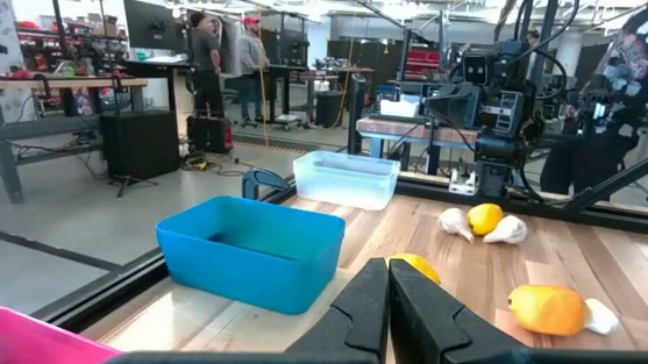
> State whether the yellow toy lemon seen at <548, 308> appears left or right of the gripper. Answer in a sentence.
Aligning the TCP with the yellow toy lemon seen at <548, 308> requires a shift to the right.
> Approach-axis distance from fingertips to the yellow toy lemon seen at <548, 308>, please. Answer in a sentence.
The remaining forward travel before the fingers are even with the yellow toy lemon seen at <548, 308> is 210 millimetres.
